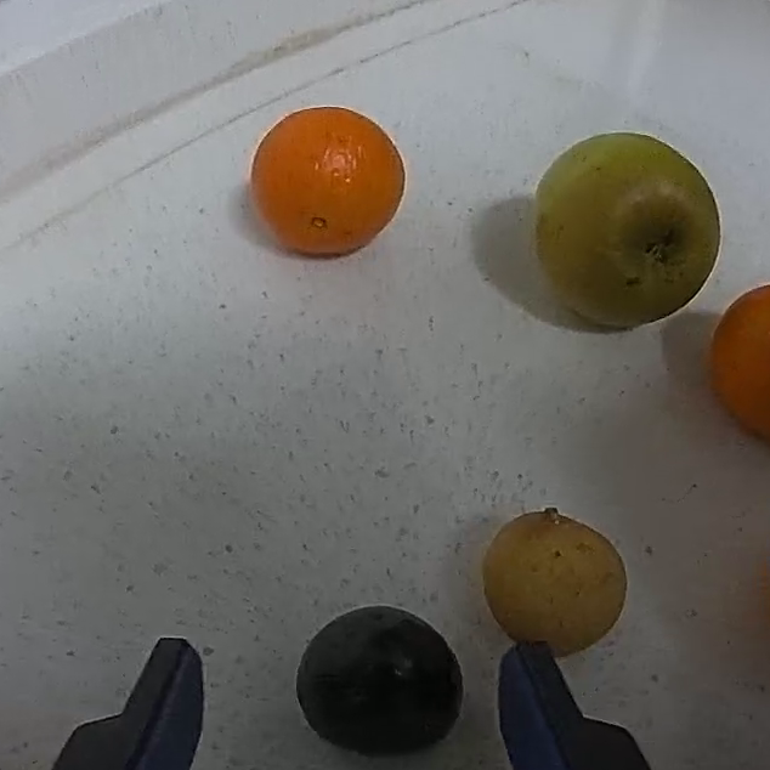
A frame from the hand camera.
Which way should the green apple @ x=624, y=230 slide to get farther from the centre of the photo, left or right?

right

If the green apple @ x=624, y=230 were pushed sideways toward the image's middle, would it go right or left?

left

With y pointing up, when moving the mouse from the yellowish fruit @ x=555, y=582 to the green apple @ x=624, y=230, is the vertical offset negative or positive?

positive

Counting pixel columns from the left edge, does the dark green fruit @ x=380, y=680 sit in a higher-numbered column than the yellowish fruit @ x=555, y=582?

no

Drawing a vertical line through the dark green fruit @ x=380, y=680, how many of the yellowish fruit @ x=555, y=582 and the dark green fruit @ x=380, y=680 lie strictly to its left in the picture: none or one?

none

